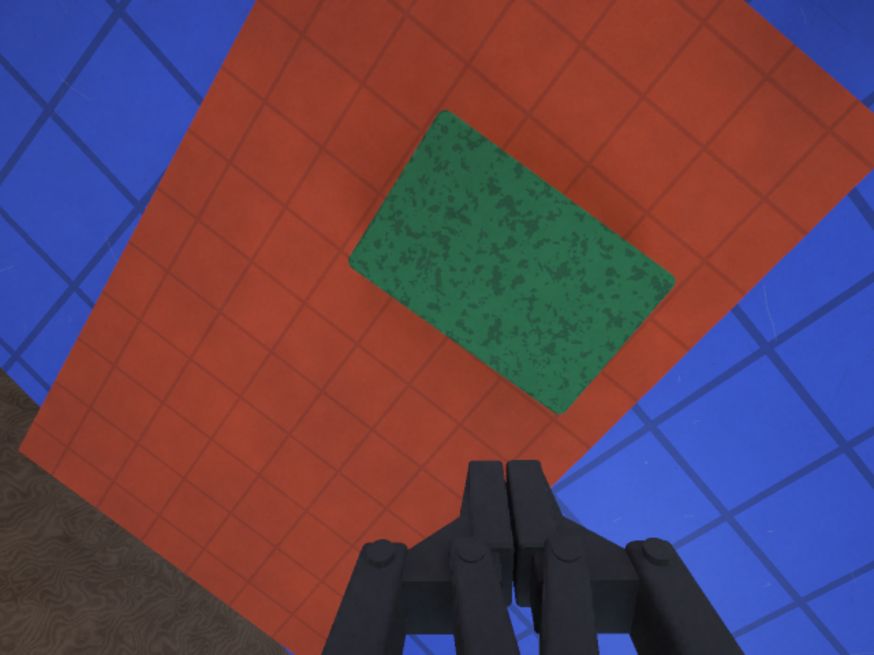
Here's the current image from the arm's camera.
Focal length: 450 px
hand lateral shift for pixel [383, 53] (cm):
left: 3.9
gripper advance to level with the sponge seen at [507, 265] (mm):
66
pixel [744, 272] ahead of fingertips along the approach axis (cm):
8.7
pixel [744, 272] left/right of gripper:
right
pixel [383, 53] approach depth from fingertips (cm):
11.5
